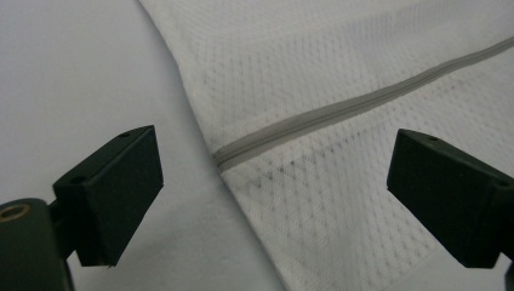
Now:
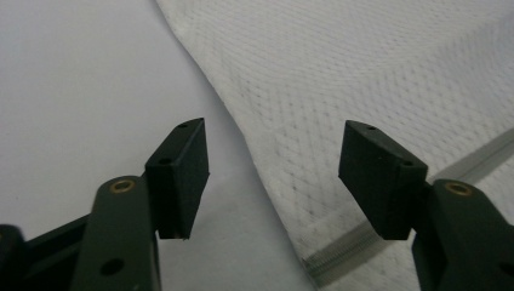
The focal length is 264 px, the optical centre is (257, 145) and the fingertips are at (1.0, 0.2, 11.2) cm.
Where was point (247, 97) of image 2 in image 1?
[188, 44]
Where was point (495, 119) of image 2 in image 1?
[379, 78]
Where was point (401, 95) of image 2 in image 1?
[312, 52]
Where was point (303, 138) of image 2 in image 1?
[228, 74]
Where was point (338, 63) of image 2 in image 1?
[269, 27]
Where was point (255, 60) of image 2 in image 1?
[200, 18]
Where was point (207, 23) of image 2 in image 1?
out of view
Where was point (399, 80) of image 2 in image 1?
[312, 42]
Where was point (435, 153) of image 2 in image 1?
[328, 93]
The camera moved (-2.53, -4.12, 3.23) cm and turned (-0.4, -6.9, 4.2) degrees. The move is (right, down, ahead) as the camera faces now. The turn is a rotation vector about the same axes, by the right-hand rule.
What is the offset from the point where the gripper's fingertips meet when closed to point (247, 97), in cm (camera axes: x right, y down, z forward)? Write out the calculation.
Match in image 1: (188, 44)
Lens distortion: small
Without the rotation = (188, 44) rotated by (0.4, 6.9, -4.2) degrees = (214, 49)
Shift in y = 49 - 97 = -48 px
Pixels from centre = 49 - 145 = -96 px
Depth = (focal length × move down - pixels from centre × move ahead) / shift = (264 × (-4.12) - (-96) × 3.23) / (-48) = (-1087.68 - (-310.08)) / (-48) = -777.6 / (-48) = 16.2 cm
Right of the camera = (x - centre x) × depth / focal length = (247 - 257) × 16.2 / 264 = -0.6 cm
Down from the camera = (y - centre y) × depth / focal length = (97 - 145) × 16.2 / 264 = -2.9 cm
From the fingertips = (right, down, depth) - fingertips = (-0.6, -2.9, 16.2) - (1.0, 0.2, 11.2) = (-1.6, -3.1, 5.0) cm
Between the fingers? no
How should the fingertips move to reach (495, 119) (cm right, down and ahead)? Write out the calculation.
Match in image 1: (379, 78)
Lens distortion: small
Without the rotation = (379, 78) rotated by (0.4, 6.9, -4.2) degrees = (414, 61)
Shift in x = 414 - 495 = -81 px
Pixels from centre = 414 - 257 = 157 px
Depth = (focal length × move right - pixels from centre × move ahead) / shift = (264 × (-2.53) - 157 × 3.23) / (-81) = (-667.92 - 507.11) / (-81) = -1175.03 / (-81) = 14.5 cm
Right of the camera ≈ 13.2 cm
Down from the camera ≈ -1.5 cm
From the fingertips = (right, down, depth) - fingertips = (13.2, -1.5, 14.5) - (1.0, 0.2, 11.2) = (12.2, -1.7, 3.3) cm
Between the fingers? no
